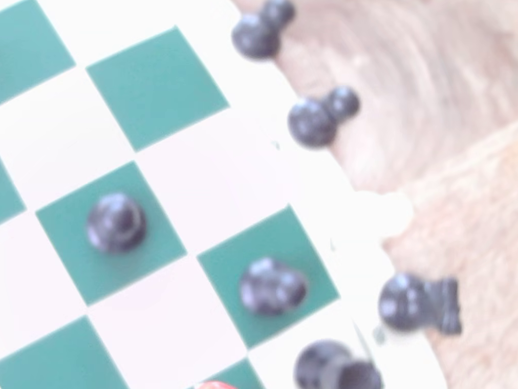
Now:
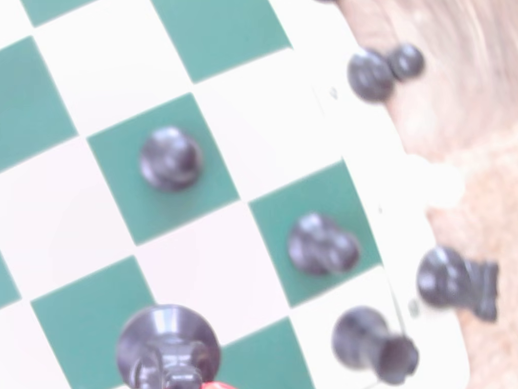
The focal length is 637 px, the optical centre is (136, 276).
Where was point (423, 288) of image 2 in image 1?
[385, 315]
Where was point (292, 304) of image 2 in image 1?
[249, 345]
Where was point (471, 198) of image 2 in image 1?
[427, 220]
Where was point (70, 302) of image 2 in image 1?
[30, 368]
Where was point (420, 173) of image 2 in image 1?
[367, 201]
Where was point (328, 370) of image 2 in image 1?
out of view
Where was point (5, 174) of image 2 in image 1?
out of view
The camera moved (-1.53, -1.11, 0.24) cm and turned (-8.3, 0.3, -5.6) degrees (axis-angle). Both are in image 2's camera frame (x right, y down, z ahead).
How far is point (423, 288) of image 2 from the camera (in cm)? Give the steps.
In image 1: (385, 315)
Lens distortion: too large to triangulate
Estimated depth ~ 19.5 cm
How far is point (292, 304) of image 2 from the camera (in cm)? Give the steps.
In image 1: (249, 345)
Lens distortion: small
With the camera's turn undone = (249, 345) rotated by (8.3, -0.3, 5.6) degrees = (242, 263)
Disparity in x = 242 - 292 = -50 px
Pixels from centre = 242 - 136 = 106 px
Depth = (focal length * move right - pixels from centre * move ahead) / disparity = (637 * (-1.53) - 106 * 0.24) / (-50) = (-974.61 - 25.44) / (-50) = -1000.05 / (-50) = 20.0 cm
